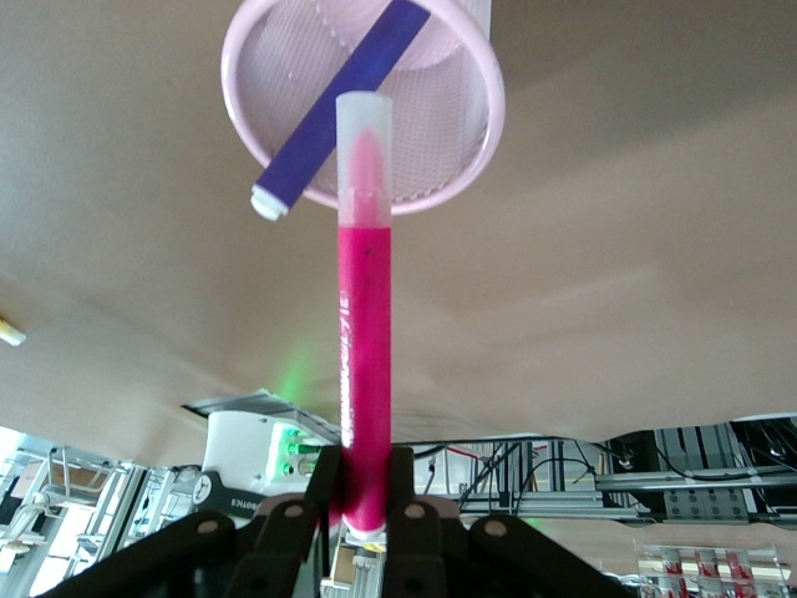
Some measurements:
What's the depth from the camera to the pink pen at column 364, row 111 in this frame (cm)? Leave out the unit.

12.6

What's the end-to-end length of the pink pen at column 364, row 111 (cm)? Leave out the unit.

12.7

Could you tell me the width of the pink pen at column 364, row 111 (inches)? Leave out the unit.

0.6

